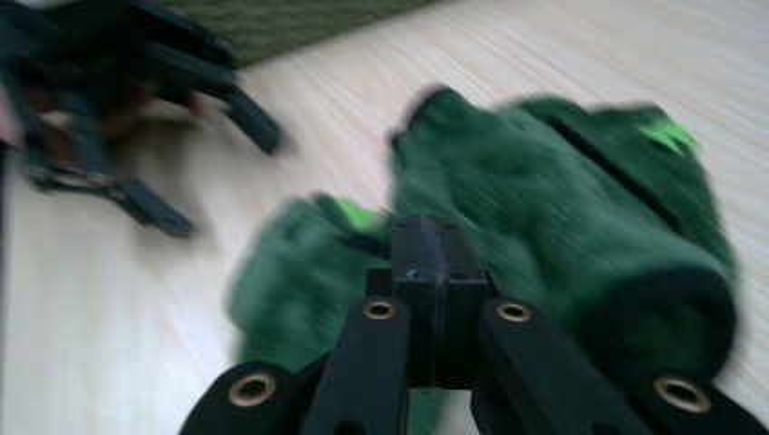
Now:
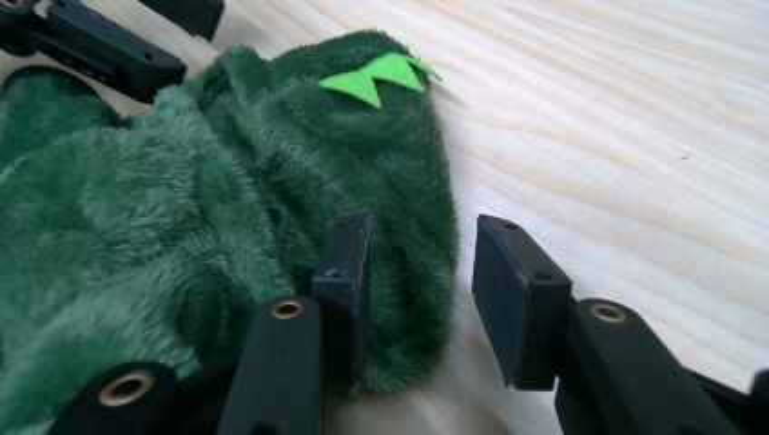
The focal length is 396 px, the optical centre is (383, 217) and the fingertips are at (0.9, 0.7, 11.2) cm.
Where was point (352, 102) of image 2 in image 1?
[660, 147]
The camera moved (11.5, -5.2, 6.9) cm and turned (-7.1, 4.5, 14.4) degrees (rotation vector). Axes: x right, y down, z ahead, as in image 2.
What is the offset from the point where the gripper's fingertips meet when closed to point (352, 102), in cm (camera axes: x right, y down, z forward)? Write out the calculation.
Same point in image 1: (660, 147)
Lens distortion: small
Without the rotation = (660, 147) rotated by (7.1, -4.5, -14.4) degrees = (595, 37)
Parallax in x = 595 − 352 = 243 px
Pixels from centre = 595 − 383 = 212 px
Depth = (focal length × move right − pixels from centre × move ahead) / parallax = (396 × 11.5 − 212 × 6.9) / 243 = (4554 − 1462.8) / 243 = 3091.2 / 243 = 12.7 cm
Right of the camera = (x − centre x) × depth / focal length = (352 − 383) × 12.7 / 396 = -1.0 cm
Down from the camera = (y − centre y) × depth / focal length = (102 − 217) × 12.7 / 396 = -3.7 cm
Offset = (right, down, depth) − fingertips = (-1.0, -3.7, 12.7) − (0.9, 0.7, 11.2) = (-1.9, -4.4, 1.5) cm
Would closing now pinch that exact spot? no
